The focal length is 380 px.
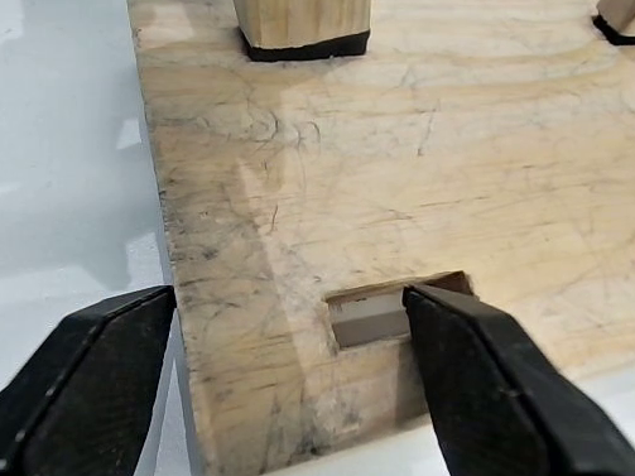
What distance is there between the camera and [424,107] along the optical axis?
0.136 meters

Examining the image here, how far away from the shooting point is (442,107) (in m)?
0.138

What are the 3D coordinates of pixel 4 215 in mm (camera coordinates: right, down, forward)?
(-95, -7, 112)

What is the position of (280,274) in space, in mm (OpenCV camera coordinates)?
(-9, 9, 95)

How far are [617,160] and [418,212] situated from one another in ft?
0.262

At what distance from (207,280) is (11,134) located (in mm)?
95

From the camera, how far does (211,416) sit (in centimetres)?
7.7

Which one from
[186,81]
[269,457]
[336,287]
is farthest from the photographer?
[186,81]

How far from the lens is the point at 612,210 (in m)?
0.128

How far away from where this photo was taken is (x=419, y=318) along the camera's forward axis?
90 millimetres

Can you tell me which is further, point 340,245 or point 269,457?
point 340,245

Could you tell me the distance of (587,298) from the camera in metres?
0.109

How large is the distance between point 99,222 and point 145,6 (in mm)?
79

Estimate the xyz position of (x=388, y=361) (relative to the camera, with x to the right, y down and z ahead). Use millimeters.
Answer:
(17, 30, 90)

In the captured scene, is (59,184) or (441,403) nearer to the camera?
(441,403)

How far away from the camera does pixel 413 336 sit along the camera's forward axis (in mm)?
93

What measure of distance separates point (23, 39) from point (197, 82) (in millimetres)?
85

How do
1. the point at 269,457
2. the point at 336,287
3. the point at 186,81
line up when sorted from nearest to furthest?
the point at 269,457
the point at 336,287
the point at 186,81

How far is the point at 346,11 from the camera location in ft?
0.434

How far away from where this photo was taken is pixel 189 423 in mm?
94

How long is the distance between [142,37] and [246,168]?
0.064m

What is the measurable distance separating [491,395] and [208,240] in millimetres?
70

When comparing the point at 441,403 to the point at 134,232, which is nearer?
the point at 441,403
